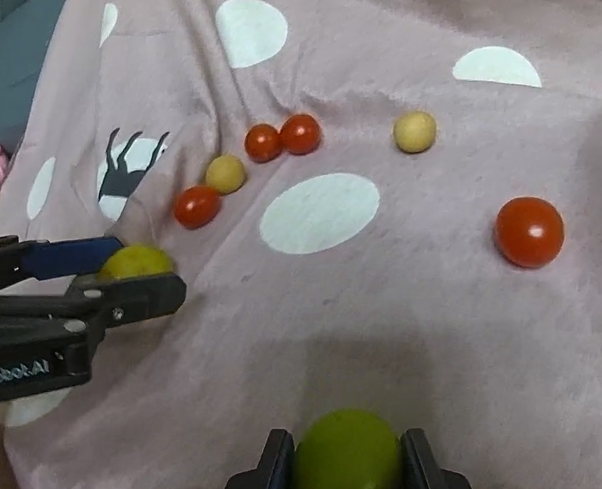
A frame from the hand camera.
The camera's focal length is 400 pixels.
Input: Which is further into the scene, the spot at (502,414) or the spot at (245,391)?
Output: Farther: the spot at (245,391)
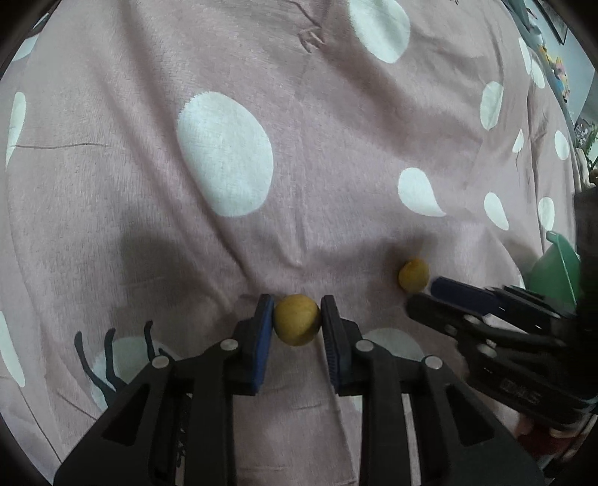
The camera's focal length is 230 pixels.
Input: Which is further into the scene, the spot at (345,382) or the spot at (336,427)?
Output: Farther: the spot at (336,427)
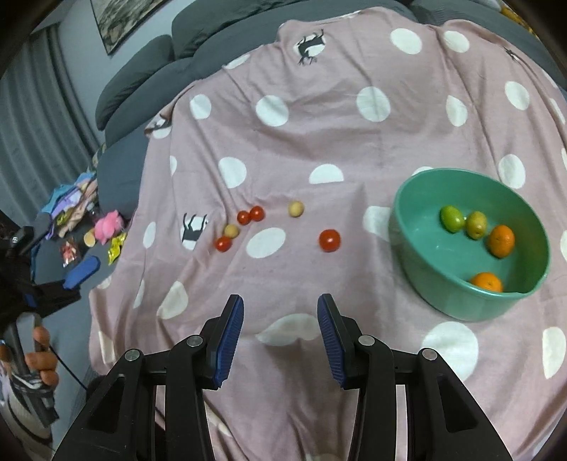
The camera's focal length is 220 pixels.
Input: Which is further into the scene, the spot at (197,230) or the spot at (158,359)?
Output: Farther: the spot at (197,230)
